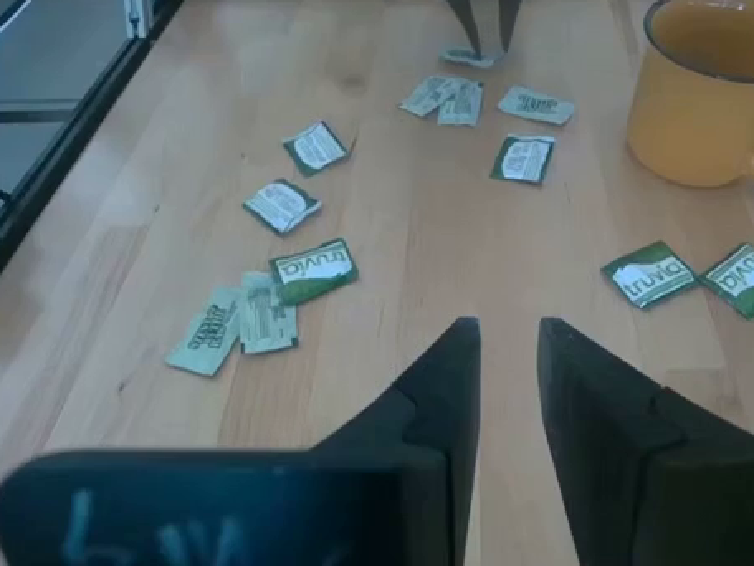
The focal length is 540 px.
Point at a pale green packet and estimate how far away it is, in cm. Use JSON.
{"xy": [313, 270], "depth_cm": 34.7}
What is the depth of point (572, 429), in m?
0.086
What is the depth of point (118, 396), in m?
0.298
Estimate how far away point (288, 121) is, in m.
0.454
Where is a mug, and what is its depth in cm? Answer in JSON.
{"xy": [739, 43], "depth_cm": 37.4}
